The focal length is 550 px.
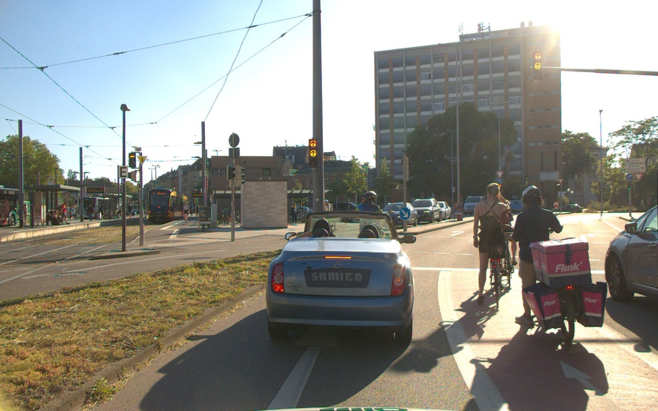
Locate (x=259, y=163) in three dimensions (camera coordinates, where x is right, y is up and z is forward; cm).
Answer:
(-978, 480, 7219)

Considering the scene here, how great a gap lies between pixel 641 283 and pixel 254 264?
7.54 meters

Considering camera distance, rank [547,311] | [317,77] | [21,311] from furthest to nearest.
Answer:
[317,77]
[21,311]
[547,311]

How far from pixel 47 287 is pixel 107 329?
16.9 feet

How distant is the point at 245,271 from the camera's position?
11.1m

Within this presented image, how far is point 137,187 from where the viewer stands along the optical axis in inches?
846

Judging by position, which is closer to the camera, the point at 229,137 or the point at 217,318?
the point at 217,318

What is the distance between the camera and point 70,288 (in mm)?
9291

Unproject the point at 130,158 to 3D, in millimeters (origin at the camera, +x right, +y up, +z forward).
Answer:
(-6788, 1383, 18430)

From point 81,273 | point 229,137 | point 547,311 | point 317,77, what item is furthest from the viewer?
point 229,137

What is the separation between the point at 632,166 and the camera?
5207cm

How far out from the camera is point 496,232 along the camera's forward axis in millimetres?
8608

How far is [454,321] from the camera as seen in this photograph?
7426 mm

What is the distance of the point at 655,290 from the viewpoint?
780 centimetres

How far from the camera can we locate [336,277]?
5.89 metres

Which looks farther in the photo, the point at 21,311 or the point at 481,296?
the point at 481,296

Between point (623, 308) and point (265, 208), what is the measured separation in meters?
27.6

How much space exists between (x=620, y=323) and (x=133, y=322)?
6.17 metres

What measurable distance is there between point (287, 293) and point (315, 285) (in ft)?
1.41

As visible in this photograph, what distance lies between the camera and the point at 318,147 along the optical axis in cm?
1625

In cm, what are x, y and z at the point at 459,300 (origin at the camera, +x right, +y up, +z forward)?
(202, -150, 891)

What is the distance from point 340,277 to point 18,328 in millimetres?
3687

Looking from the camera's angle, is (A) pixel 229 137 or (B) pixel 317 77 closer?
(B) pixel 317 77
